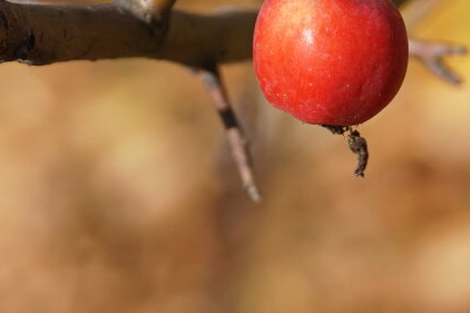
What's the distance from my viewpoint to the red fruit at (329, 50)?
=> Along the camera's viewing axis, the red fruit at (329, 50) is 8.4 inches out.
